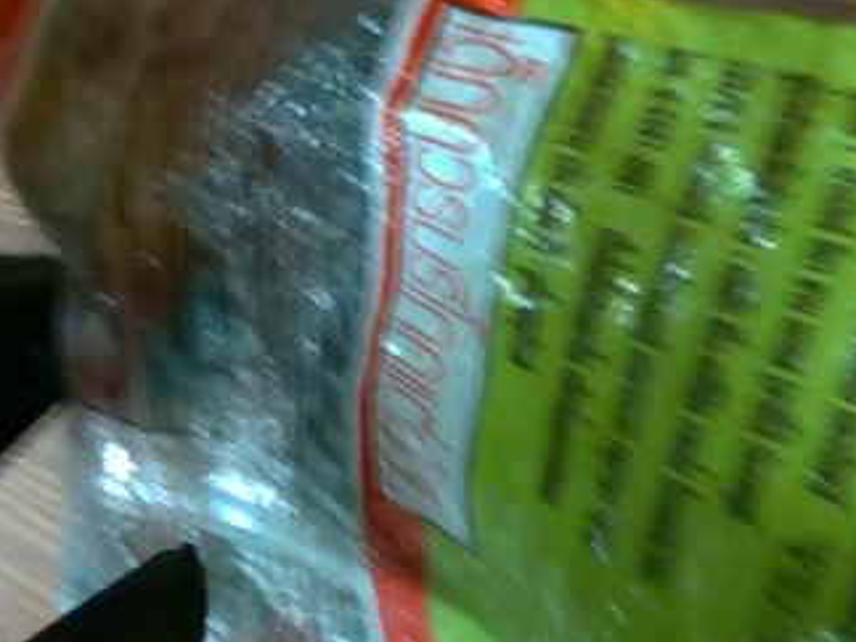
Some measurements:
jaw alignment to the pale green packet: 30 mm right, 35 mm up
